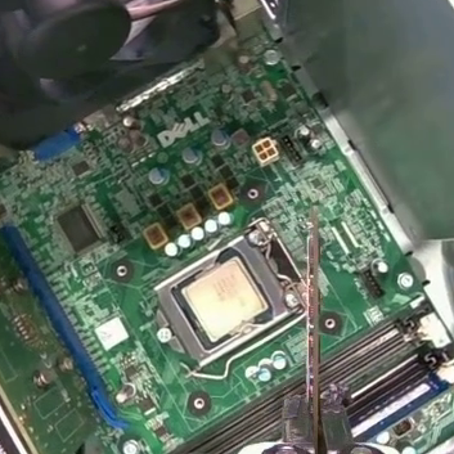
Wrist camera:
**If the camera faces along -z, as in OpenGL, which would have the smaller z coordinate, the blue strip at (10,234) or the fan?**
the blue strip

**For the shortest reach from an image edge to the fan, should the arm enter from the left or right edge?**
left

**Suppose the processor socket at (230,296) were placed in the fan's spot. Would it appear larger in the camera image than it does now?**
yes

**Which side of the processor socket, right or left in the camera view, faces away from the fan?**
right

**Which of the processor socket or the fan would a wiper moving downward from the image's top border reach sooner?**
the fan

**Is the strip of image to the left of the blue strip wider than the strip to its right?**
no

